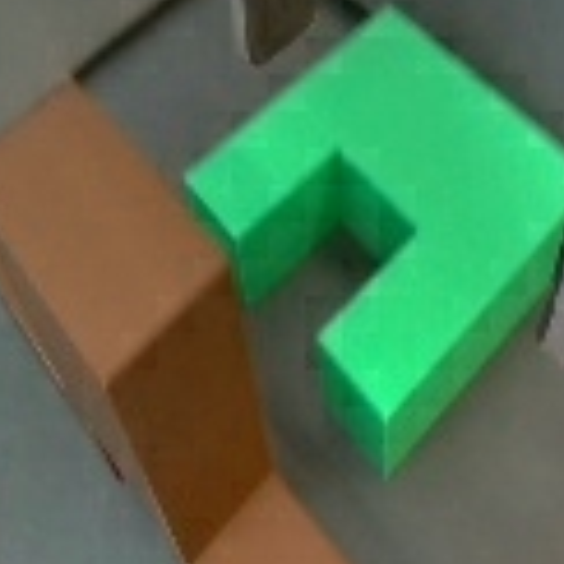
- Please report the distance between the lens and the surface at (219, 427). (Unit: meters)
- Maybe 0.170 meters.
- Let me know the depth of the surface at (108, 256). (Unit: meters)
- I'd estimate 0.149 meters.
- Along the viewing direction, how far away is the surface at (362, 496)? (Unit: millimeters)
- About 226 millimeters.
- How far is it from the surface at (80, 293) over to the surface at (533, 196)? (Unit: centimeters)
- roughly 15.4 centimeters
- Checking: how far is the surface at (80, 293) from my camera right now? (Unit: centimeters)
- I'd say 14.6 centimeters.
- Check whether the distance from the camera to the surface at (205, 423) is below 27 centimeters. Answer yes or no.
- Yes
